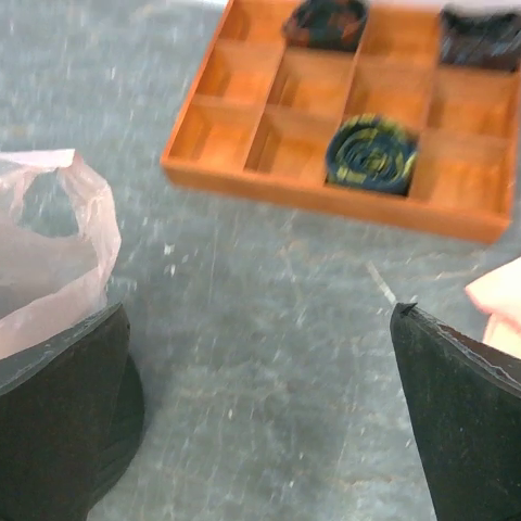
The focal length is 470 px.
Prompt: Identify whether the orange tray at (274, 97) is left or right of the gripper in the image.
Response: right

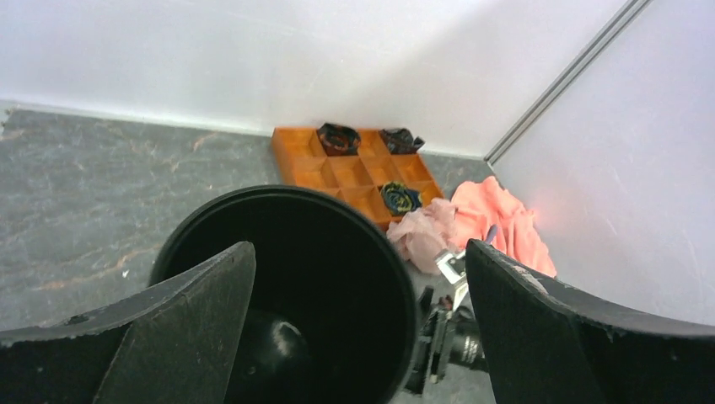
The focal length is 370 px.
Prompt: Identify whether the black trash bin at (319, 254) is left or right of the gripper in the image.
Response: left

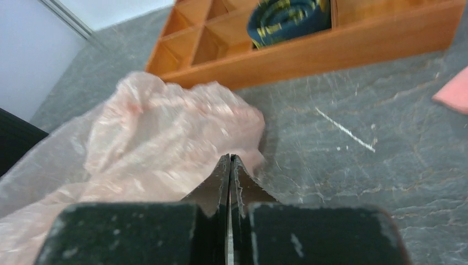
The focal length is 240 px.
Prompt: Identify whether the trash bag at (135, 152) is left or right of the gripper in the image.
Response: left

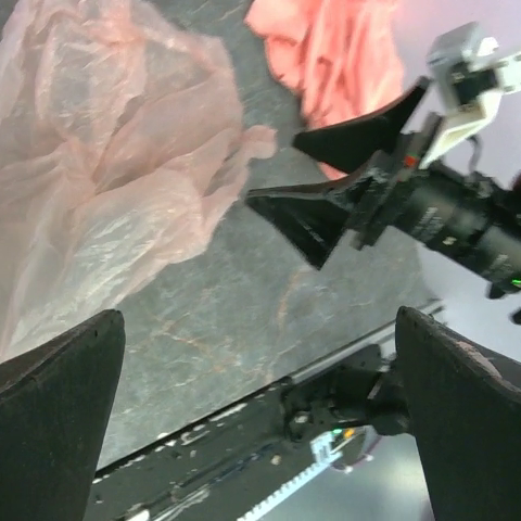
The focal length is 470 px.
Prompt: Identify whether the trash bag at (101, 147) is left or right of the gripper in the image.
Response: left

